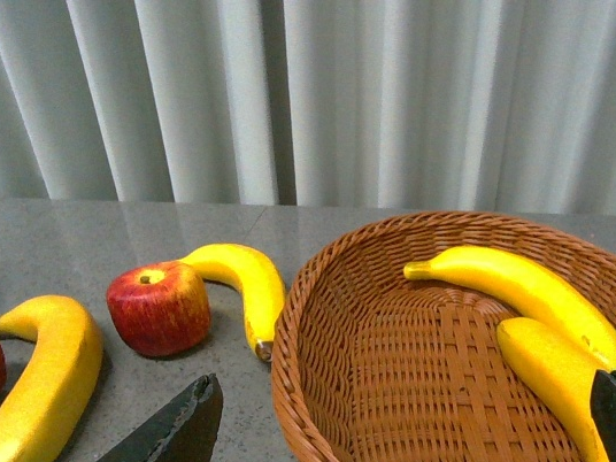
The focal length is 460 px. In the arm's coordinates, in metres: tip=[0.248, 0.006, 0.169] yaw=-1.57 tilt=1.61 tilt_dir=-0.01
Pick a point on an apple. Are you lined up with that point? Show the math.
Apple: at (161, 308)
Spot straight below the gripper: below the picture
Gap right in the picture ≈ -0.150 m
Gap up in the picture ≈ 0.203 m
Picture right, in the arm's axes = (cos(yaw), sin(yaw)) = (cos(-1.57), sin(-1.57)) = (0.001, -1.000)
Picture up, in the arm's axes = (-sin(yaw), cos(yaw)) = (1.000, 0.001)
Move = gap right × picture right + gap up × picture up = -0.150 × (0.001, -1.000) + 0.203 × (1.000, 0.001) = (0.203, 0.150) m
New position = tip + move = (0.248, 0.006) + (0.203, 0.150) = (0.451, 0.156) m
Length of the move = √(0.203² + 0.150²) = 0.252 m
Lined up (within 0.02 m)? 0.252 ≥ 0.02, so no
